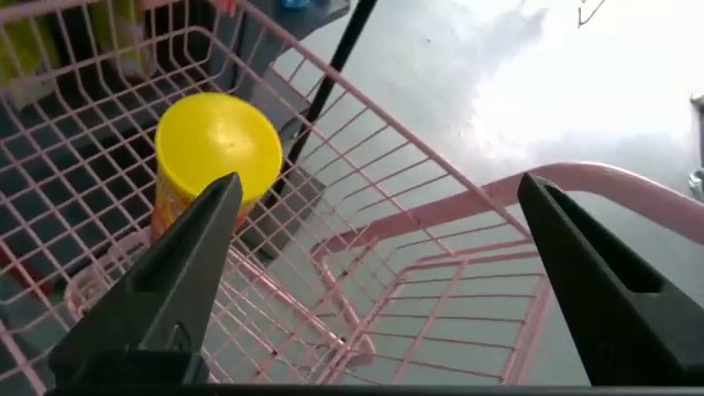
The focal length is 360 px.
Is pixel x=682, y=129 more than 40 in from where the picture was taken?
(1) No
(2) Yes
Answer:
2
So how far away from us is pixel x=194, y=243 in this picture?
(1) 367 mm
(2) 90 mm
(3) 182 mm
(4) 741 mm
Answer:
2
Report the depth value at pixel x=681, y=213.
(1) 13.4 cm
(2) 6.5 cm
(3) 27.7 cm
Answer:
3
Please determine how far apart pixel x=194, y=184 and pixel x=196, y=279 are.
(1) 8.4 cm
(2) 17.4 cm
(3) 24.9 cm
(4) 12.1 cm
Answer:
4
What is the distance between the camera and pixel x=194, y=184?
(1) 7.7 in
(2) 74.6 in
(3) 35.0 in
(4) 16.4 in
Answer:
1
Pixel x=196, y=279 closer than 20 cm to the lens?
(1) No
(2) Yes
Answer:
2
